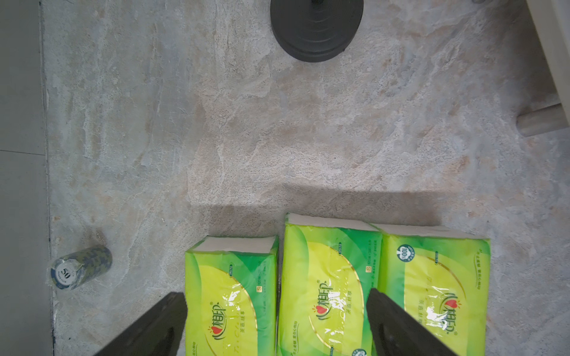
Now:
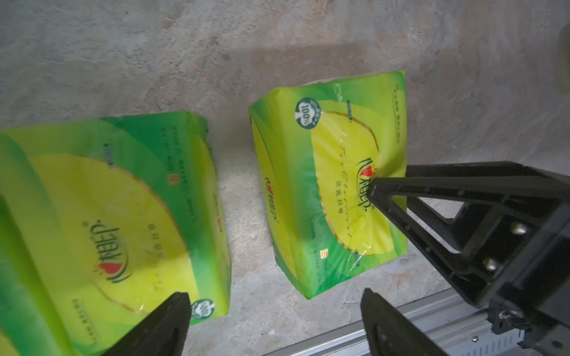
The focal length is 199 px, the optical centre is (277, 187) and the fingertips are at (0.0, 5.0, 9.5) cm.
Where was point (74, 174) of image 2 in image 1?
[322, 254]
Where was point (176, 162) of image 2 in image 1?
[372, 260]
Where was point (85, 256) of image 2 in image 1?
[311, 298]
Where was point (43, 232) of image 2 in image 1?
[297, 279]
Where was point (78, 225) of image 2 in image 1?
[314, 281]
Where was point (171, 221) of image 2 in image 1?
[361, 293]
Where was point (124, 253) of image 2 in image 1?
[330, 303]
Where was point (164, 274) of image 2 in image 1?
[346, 323]
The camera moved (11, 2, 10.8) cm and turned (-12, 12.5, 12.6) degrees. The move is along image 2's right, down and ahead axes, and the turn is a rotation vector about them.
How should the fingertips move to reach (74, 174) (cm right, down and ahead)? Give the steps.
In image 1: (322, 254)
Lens distortion: small
Without the rotation = (322, 254) rotated by (12, -12.5, -12.6) degrees = (285, 203)
Disparity in x = 285 - 74 = 211 px
Pixels from centre = 285 - 277 = 8 px
Depth = (focal length * move right - pixels from centre * move ahead) / disparity = (199 * 11 - 8 * 10.8) / 211 = (2189 - 86.4) / 211 = 2102.6 / 211 = 10.0 cm
Right of the camera = (x - centre x) * depth / focal length = (74 - 277) * 10.0 / 199 = -10.2 cm
Down from the camera = (y - centre y) * depth / focal length = (174 - 187) * 10.0 / 199 = -0.7 cm
Offset = (right, down, depth) - fingertips = (-10.2, -0.7, 10.0) - (0.0, 5.0, 9.5) = (-10.2, -5.7, 0.5) cm
If I closed now, would that point be between the fingertips? no
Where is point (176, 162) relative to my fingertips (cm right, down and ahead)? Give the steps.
In image 1: (372, 260)
Lens distortion: small
Without the rotation = (372, 260) rotated by (12, -12.5, -12.6) degrees = (328, 197)
Disparity in x = 328 - 176 = 152 px
Pixels from centre = 328 - 277 = 51 px
Depth = (focal length * move right - pixels from centre * move ahead) / disparity = (199 * 11 - 51 * 10.8) / 152 = (2189 - 550.8) / 152 = 1638.2 / 152 = 10.8 cm
Right of the camera = (x - centre x) * depth / focal length = (176 - 277) * 10.8 / 199 = -5.5 cm
Down from the camera = (y - centre y) * depth / focal length = (162 - 187) * 10.8 / 199 = -1.4 cm
Offset = (right, down, depth) - fingertips = (-5.5, -1.4, 10.8) - (0.0, 5.0, 9.5) = (-5.5, -6.4, 1.3) cm
If I closed now, would that point be between the fingertips? no
